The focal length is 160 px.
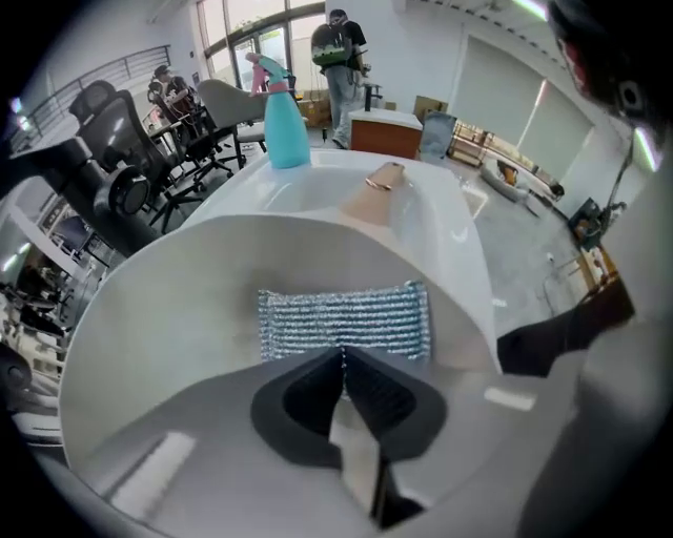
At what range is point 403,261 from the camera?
10.9cm

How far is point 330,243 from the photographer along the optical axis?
0.419 ft

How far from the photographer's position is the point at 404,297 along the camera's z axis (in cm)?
11.7

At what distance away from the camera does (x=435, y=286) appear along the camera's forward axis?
9.7cm

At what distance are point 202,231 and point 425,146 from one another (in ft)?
11.040

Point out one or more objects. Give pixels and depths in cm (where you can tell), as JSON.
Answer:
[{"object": "handle", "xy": [381, 179], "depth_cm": 16.3}, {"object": "teal spray bottle", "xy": [286, 105]}, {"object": "pan", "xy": [179, 305]}, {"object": "scrubber", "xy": [346, 318]}]

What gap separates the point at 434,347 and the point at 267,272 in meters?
0.160

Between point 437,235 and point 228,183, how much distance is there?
1.132 feet

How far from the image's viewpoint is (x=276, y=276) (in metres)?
0.143

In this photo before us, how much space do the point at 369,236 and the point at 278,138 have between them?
262 millimetres

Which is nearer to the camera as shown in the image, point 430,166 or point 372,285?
point 372,285

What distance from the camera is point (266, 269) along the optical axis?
14.0 cm

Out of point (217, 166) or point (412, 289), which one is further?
point (217, 166)

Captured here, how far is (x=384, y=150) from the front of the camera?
2.607 ft

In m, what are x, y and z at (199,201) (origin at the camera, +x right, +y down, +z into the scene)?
(-1.240, -0.594, 1.047)

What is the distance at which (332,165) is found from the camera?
26.6cm

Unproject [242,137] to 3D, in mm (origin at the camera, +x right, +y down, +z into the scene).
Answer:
(-590, -793, 691)

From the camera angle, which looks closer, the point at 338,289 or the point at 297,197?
the point at 338,289
